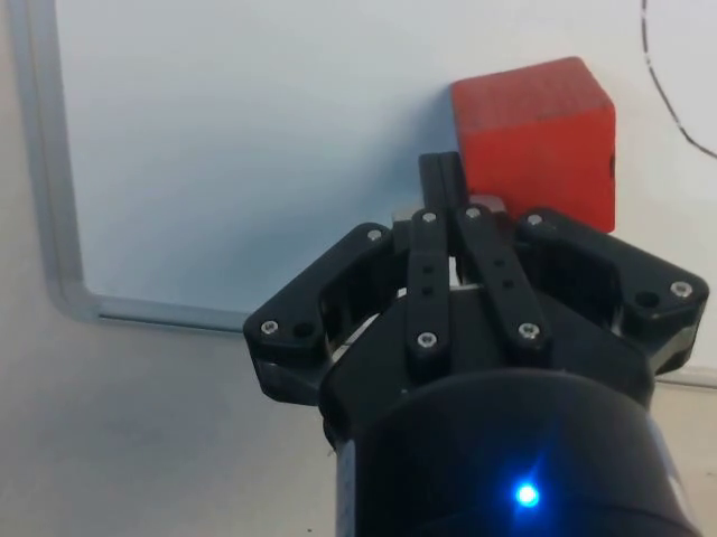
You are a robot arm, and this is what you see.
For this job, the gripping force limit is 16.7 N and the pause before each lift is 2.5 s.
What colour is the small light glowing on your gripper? The light on my gripper is glowing blue.
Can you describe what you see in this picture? I see my black gripper with its fingers closed beside a red block on a white board with a grey frame, and a dark curved line is drawn on the board.
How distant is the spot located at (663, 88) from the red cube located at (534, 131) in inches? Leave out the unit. 3.5
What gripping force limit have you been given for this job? 16.7 N
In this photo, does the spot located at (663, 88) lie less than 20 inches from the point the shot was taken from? yes
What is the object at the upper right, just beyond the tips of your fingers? A red block
